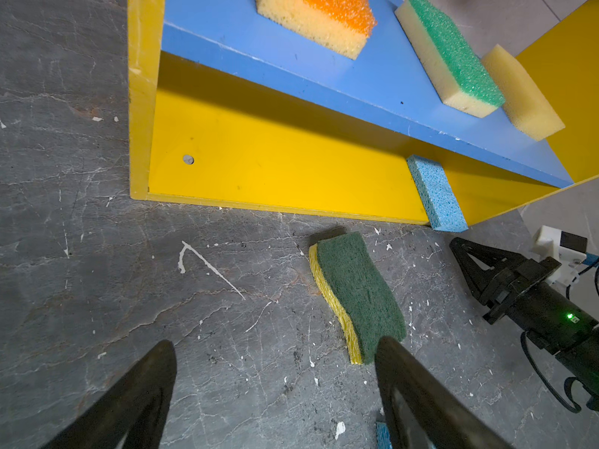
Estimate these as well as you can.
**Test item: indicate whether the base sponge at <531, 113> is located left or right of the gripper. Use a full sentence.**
Relative to my fingers, the base sponge at <531, 113> is on my right.

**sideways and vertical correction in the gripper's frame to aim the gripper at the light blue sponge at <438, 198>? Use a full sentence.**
The gripper should go 24.8 cm to the right and 6.5 cm down.

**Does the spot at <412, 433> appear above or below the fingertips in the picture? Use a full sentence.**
The spot at <412, 433> appears below the fingertips in the picture.

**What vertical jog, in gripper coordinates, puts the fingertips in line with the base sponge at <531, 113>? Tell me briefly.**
It's 5.7 cm up.

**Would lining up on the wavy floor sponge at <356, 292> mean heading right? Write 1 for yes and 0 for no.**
1

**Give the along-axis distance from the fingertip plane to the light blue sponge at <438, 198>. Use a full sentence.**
To be level with the light blue sponge at <438, 198>, the gripper must still advance 29.2 cm.

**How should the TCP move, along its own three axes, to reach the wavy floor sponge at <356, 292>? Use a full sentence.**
Go 7.8 cm to the right, 8.5 cm down and 12.4 cm forward.

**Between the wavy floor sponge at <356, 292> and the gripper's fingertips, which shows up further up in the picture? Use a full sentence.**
In the picture, the wavy floor sponge at <356, 292> appears further up.

